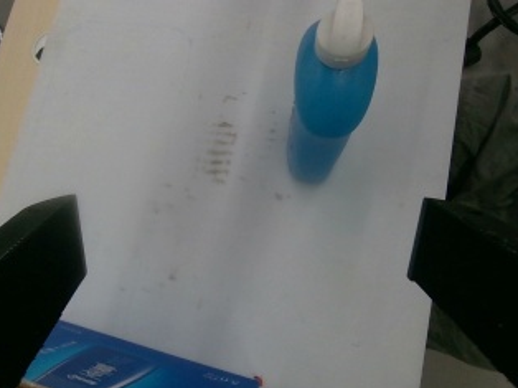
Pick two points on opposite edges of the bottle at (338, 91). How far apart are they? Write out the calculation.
True size ≈ 5.1 cm
Edges: (296, 88), (372, 95)
Size in pixels = √((372 - 296)² + (95 - 88)²) = 76 px
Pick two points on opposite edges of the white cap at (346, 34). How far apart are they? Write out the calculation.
True size ≈ 3.2 cm
Edges: (317, 34), (373, 34)
Size in pixels = 373 - 317 = 56 px
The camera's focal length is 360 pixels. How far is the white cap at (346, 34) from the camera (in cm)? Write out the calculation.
Distance from the camera = focal length × true size / size in pixels = 360 × 3.2 / 56 = 20.6 cm
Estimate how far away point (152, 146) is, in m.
0.42
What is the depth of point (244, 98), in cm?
41.4
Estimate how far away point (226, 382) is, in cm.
33.0
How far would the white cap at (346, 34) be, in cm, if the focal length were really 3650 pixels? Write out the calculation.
Distance from the camera = focal length × true size / size in pixels = 3650 × 3.2 / 56 = 208.6 cm
